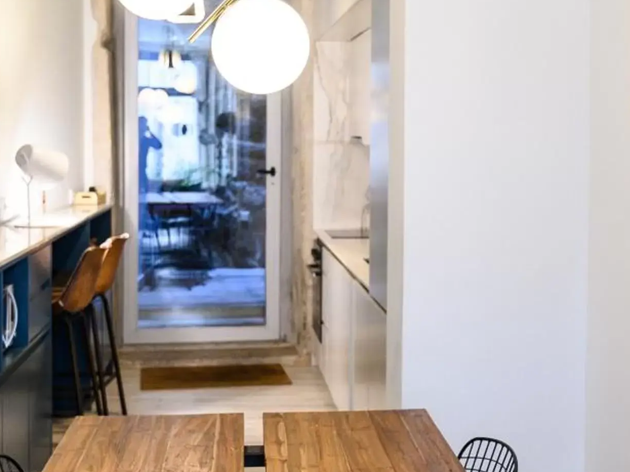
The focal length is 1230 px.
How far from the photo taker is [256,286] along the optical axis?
27.2 feet

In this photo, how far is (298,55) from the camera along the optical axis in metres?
2.50

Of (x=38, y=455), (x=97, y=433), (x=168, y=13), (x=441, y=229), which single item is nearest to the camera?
(x=168, y=13)

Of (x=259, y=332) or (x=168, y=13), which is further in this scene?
(x=259, y=332)

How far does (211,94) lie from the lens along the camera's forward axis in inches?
318

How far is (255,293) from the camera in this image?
828cm

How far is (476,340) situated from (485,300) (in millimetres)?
133

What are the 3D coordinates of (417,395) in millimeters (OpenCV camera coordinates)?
(334, 520, 3970)

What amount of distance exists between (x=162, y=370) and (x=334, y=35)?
2.46m

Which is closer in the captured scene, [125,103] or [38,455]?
[38,455]

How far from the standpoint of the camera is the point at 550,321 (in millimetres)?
3973

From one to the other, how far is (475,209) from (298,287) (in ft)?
13.7

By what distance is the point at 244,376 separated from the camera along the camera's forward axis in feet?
24.6

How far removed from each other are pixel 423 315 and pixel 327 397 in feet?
9.76

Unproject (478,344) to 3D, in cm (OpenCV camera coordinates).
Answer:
(53, 35, 397)

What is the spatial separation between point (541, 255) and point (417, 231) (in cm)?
41

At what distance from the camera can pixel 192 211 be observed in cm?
814

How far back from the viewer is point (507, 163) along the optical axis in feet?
12.9

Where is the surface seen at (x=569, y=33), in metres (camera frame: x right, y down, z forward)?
(0.82, -0.66, 3.92)

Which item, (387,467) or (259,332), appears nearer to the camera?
(387,467)

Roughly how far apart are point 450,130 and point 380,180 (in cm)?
68

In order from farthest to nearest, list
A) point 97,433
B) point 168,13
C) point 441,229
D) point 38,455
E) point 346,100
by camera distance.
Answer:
point 346,100
point 38,455
point 441,229
point 97,433
point 168,13

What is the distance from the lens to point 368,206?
22.0ft
